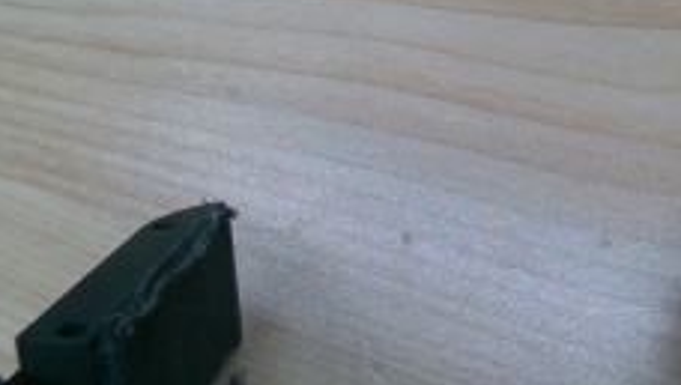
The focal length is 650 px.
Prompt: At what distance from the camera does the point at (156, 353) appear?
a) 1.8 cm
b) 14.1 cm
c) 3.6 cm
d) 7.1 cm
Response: d) 7.1 cm

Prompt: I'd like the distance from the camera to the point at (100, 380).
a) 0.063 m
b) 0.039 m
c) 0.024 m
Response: a) 0.063 m

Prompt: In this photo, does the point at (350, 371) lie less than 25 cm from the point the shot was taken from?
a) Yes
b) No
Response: a) Yes

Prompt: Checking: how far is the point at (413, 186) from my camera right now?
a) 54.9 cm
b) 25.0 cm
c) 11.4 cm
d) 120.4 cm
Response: c) 11.4 cm

